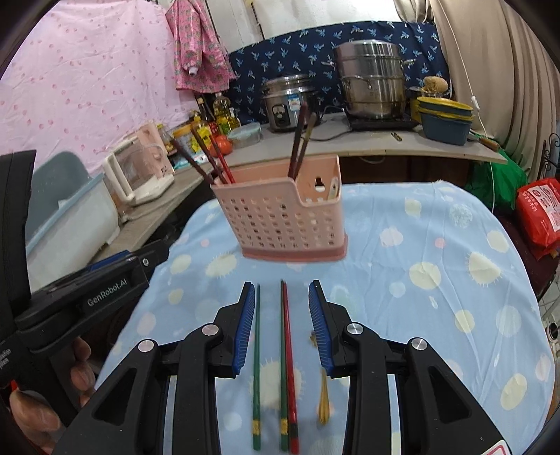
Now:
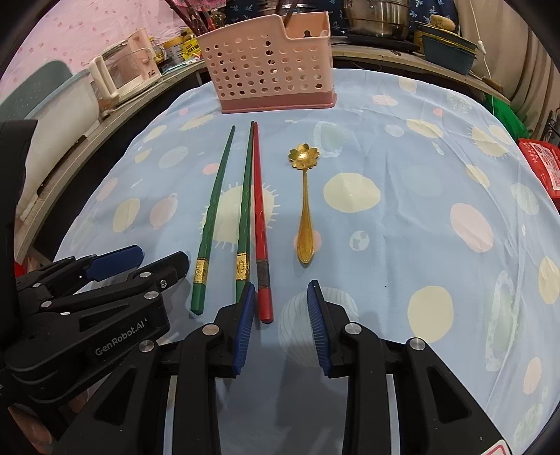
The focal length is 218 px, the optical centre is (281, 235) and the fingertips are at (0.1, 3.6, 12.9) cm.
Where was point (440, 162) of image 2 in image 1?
[433, 318]
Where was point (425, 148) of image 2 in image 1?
[422, 305]
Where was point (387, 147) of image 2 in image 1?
[390, 312]
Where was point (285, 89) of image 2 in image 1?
[301, 246]
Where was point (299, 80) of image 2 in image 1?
[314, 239]
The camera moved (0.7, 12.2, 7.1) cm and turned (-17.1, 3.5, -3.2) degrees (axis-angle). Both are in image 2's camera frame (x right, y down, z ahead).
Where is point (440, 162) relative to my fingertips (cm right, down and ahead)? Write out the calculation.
Same point in image 1: (433, 318)
Lens distortion: too large to triangulate
Estimated depth ≈ 16.8 cm
Right of the camera ≈ 16.2 cm
Down from the camera ≈ -7.5 cm
Offset = (right, down, depth) − fingertips = (16.2, -7.5, 16.8) − (0.1, 3.6, 12.9) = (16.1, -11.1, 3.9) cm
Between the fingers? no
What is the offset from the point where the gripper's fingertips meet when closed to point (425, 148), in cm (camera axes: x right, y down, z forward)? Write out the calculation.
Same point in image 1: (422, 305)
Lens distortion: too large to triangulate
Estimated depth ≈ 18.2 cm
Right of the camera ≈ 15.4 cm
Down from the camera ≈ -9.3 cm
Offset = (right, down, depth) − fingertips = (15.4, -9.3, 18.2) − (0.1, 3.6, 12.9) = (15.3, -12.9, 5.3) cm
Between the fingers? no
